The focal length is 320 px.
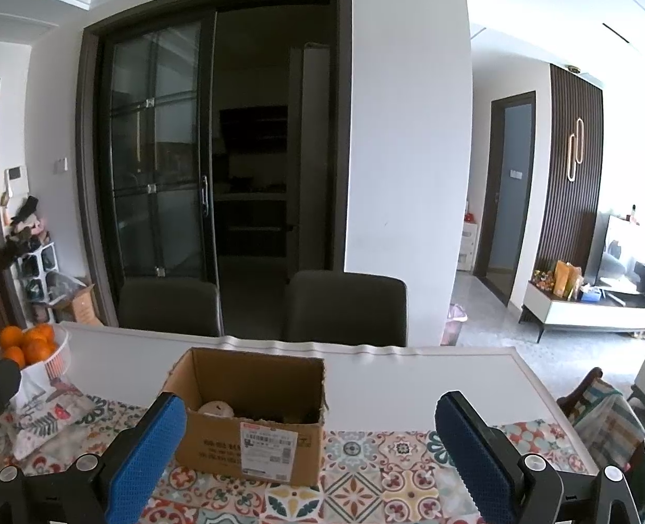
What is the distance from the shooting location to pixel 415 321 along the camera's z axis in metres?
1.730

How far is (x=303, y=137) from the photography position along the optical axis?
5.429ft

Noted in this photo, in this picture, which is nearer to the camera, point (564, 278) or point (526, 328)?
point (564, 278)

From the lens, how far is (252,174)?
3.328 metres

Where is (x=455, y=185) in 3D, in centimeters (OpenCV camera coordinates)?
(66.5, -39.6, 148.9)

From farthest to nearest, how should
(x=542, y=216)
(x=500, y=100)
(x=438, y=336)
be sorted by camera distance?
(x=500, y=100)
(x=542, y=216)
(x=438, y=336)

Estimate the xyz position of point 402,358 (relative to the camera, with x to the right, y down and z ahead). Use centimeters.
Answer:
(20.1, 23.7, 75.7)

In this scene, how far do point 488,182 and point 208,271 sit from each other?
324.4 cm

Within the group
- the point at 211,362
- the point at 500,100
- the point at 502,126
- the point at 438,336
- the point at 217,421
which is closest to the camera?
the point at 217,421

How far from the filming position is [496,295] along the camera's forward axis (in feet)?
10.187

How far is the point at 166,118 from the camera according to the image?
4.962 feet

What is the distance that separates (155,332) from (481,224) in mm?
3654

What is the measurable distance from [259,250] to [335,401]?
3.054 metres

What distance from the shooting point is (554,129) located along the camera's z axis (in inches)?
78.74

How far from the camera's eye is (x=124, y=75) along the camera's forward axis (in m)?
1.406

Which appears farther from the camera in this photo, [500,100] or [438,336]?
[500,100]

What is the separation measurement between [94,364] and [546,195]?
3041 mm

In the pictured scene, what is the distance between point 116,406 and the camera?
0.524 meters

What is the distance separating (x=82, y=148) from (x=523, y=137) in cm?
391.1

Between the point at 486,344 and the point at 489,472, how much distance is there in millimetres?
2502

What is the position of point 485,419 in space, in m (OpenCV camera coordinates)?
(0.341, 0.312, 0.541)

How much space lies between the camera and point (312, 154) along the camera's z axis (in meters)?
1.677

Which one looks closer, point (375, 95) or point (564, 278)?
point (375, 95)
